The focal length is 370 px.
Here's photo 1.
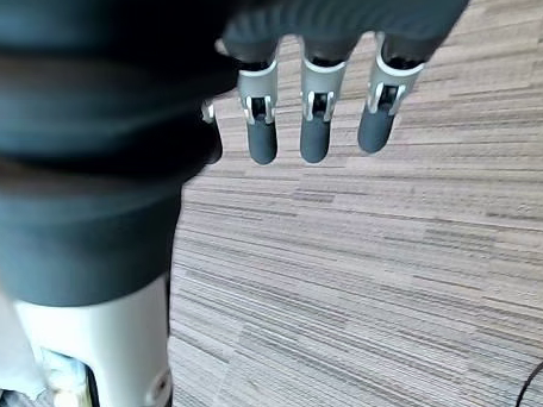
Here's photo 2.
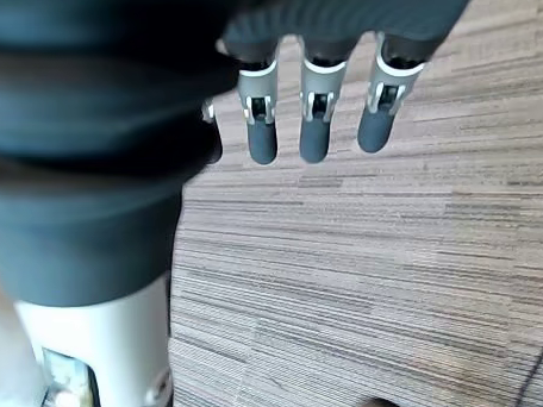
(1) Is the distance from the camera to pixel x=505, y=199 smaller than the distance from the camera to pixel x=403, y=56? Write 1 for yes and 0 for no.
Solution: 0
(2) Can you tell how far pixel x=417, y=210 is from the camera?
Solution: 73.3 cm
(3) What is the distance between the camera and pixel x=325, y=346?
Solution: 70.8 cm
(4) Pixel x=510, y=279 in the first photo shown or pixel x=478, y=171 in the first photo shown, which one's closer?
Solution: pixel x=510, y=279 in the first photo shown
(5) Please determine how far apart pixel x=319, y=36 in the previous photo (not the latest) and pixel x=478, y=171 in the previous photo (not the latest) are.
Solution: 73.9 cm
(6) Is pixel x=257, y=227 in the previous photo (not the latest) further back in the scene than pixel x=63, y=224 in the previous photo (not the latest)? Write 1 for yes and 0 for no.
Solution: 1
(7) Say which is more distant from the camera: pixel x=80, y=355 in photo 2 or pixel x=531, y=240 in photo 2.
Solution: pixel x=531, y=240 in photo 2
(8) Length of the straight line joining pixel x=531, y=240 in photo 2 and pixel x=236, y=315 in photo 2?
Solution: 56.5 cm
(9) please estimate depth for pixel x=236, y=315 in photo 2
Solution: 83.6 cm
